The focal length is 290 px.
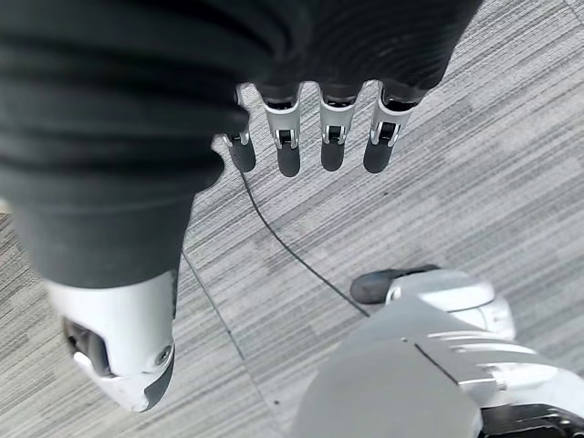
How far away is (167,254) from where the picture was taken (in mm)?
71

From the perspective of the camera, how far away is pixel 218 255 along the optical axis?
2.166ft

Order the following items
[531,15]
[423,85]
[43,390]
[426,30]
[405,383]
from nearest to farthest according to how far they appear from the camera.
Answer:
[426,30] → [423,85] → [405,383] → [531,15] → [43,390]

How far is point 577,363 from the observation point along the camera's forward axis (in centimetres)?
50.6

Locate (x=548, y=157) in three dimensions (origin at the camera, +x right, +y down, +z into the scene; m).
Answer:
(0.483, -0.134, 0.510)

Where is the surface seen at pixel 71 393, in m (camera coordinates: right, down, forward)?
(-0.556, 0.435, 0.774)

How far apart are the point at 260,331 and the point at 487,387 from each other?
1.717 feet

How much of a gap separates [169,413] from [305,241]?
54.2cm

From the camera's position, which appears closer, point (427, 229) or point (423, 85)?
point (423, 85)

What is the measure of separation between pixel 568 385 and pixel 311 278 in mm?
463

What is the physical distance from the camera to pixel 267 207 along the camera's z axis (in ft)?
2.063

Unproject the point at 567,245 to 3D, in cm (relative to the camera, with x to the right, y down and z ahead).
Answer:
(51.3, 2.2, 50.6)

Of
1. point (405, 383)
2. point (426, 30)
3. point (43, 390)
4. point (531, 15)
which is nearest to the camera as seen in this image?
point (426, 30)

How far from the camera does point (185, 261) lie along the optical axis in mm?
680

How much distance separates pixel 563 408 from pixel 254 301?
54.1 centimetres

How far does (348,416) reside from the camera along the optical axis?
6.46 inches

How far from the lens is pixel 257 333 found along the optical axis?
0.645 meters

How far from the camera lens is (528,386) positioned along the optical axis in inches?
6.26

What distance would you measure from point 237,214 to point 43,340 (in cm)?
66.6

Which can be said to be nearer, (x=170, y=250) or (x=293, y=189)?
(x=170, y=250)

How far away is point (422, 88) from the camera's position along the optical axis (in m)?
0.108

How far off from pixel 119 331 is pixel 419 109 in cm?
62.7
